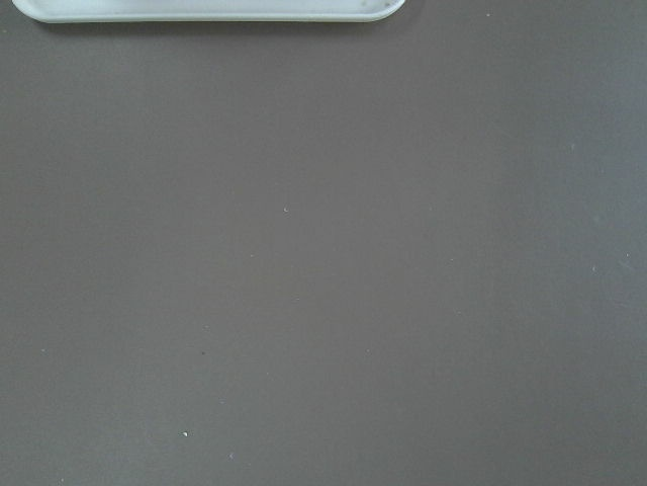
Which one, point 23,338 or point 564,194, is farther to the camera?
point 23,338

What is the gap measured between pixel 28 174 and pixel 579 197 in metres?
0.41

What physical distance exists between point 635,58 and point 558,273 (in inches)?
6.39

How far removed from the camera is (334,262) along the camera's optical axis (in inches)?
13.49

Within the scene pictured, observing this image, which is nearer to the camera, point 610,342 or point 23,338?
point 610,342

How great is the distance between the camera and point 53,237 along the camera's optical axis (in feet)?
1.17

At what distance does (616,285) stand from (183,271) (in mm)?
310

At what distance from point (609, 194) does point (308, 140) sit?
0.710 ft

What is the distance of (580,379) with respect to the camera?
1.079ft

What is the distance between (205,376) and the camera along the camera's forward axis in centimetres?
34.7

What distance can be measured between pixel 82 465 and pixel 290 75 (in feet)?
1.08

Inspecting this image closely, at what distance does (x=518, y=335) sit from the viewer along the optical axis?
0.33m

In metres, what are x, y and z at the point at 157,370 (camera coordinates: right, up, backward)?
(-0.124, -0.092, -0.350)

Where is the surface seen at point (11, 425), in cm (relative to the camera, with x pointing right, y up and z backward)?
(-23.8, -13.7, -35.6)

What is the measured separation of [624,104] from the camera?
331 millimetres

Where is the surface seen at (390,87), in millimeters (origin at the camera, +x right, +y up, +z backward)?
(49, 115, -343)

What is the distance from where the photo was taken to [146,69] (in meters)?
0.36

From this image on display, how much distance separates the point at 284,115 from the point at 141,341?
7.83 inches

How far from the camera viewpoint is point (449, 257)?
1.106ft

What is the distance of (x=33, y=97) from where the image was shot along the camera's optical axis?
0.36 meters
